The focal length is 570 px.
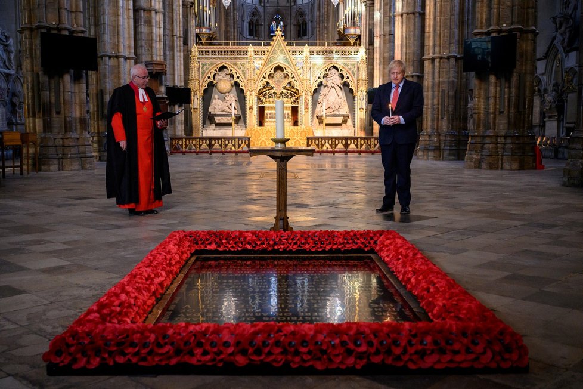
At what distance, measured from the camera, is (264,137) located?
972 inches

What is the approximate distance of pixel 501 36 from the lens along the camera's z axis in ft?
46.1

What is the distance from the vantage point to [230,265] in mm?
4410

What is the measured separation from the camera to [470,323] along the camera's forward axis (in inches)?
103

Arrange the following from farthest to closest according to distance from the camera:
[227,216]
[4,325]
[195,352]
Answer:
[227,216], [4,325], [195,352]

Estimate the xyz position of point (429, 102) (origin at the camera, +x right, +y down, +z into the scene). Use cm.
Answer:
(484, -323, 2005)

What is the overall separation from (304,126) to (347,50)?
15.2 feet

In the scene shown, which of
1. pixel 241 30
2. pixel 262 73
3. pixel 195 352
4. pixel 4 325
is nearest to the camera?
pixel 195 352

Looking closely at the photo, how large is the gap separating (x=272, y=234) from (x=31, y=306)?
2.00 m

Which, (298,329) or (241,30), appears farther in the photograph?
(241,30)

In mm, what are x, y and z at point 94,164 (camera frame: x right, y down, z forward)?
(-5408, -826, 15703)

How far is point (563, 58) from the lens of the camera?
21422 millimetres

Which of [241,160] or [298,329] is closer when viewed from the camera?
[298,329]

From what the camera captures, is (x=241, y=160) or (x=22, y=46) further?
(x=241, y=160)

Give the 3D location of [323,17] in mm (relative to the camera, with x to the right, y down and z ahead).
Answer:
(2563, -13988, 45125)

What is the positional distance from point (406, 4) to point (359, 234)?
2076 cm

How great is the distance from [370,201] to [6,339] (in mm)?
6043

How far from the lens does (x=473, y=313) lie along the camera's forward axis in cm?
280

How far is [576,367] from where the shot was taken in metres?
2.57

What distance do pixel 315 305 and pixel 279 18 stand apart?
49965 mm

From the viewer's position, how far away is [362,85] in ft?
95.1

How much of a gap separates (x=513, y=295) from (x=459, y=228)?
2493mm

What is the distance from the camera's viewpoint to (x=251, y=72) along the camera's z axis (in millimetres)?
28609
